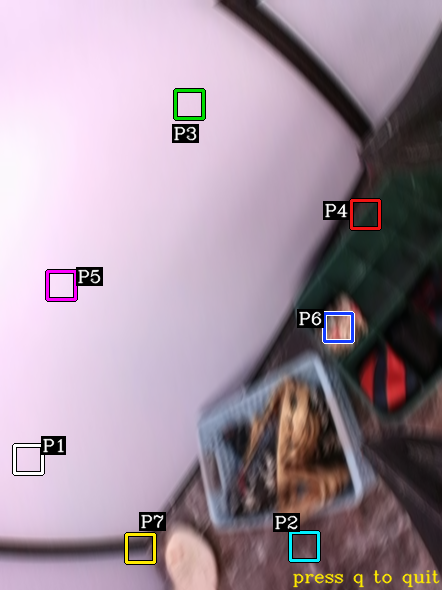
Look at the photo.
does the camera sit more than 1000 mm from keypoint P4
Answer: Nope.
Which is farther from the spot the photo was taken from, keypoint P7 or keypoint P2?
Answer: Keypoint P7.
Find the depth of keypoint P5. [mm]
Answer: 392 mm.
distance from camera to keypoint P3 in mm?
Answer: 366 mm.
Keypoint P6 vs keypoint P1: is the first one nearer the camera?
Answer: Yep.
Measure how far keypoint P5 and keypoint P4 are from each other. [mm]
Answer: 437 mm.
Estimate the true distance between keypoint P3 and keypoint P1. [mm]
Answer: 659 mm.
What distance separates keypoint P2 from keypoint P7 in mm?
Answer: 624 mm.
